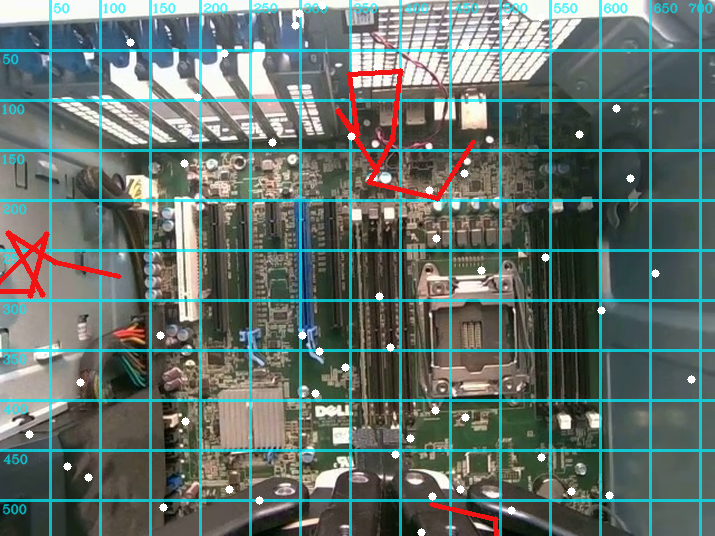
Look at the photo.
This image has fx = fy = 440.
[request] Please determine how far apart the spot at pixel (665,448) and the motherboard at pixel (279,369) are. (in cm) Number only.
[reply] 24.5
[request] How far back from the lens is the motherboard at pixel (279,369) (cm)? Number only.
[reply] 31.7
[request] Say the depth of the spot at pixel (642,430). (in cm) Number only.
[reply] 27.2
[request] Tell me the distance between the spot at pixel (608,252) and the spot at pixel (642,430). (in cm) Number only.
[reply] 11.8
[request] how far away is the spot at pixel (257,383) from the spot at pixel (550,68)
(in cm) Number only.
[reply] 28.1
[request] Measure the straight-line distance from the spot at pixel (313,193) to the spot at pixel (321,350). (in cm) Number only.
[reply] 11.3
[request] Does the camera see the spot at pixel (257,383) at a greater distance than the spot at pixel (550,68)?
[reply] yes
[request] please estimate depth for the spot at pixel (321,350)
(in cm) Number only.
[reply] 31.7
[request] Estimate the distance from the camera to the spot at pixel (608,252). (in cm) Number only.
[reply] 30.8
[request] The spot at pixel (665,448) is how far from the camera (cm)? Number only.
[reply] 25.1
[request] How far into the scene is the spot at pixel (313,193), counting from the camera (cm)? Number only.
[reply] 31.7
